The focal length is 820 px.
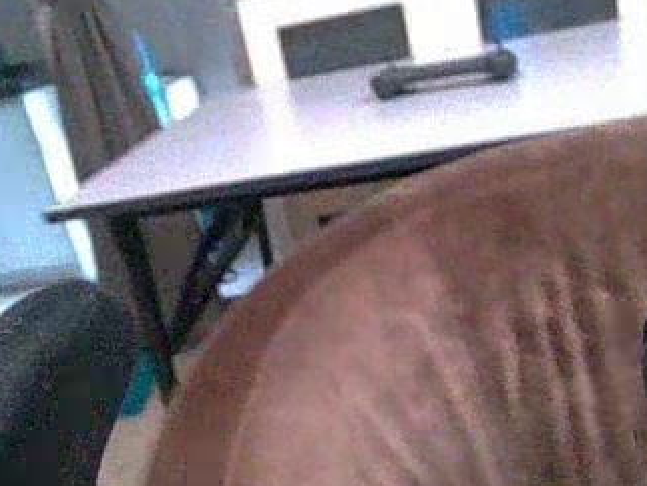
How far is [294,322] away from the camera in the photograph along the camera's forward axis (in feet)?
2.149

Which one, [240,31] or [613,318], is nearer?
[613,318]

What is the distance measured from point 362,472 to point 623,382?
22.8 centimetres

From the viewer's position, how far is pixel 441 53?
4.745ft

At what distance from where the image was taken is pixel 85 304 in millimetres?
94

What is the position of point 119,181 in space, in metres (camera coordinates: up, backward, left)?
(0.075, -1.007, 0.249)

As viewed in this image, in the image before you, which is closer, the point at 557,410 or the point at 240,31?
the point at 557,410

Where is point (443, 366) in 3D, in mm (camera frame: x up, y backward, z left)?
(-102, -671, -99)

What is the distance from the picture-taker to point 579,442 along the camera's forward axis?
2.202 ft

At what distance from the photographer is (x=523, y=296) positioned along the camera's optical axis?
2.243 feet

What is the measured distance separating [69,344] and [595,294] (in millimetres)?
643

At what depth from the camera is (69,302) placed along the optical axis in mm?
93

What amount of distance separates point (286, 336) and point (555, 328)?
224 mm

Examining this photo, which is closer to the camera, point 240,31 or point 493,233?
point 493,233

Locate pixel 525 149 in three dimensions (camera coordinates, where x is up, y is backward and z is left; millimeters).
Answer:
(86, -756, -187)

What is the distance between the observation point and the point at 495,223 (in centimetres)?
70.5

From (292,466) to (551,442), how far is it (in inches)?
8.97

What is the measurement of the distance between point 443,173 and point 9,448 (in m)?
0.710

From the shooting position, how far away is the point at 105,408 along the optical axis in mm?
88

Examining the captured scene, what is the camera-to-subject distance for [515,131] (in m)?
0.830

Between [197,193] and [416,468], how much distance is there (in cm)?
40.8
